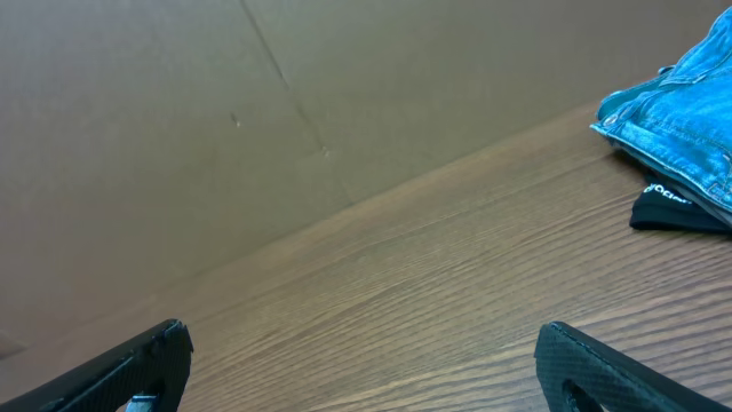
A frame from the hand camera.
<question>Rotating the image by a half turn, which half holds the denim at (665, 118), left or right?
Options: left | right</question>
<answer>left</answer>
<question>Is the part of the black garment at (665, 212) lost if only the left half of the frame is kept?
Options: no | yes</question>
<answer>yes</answer>
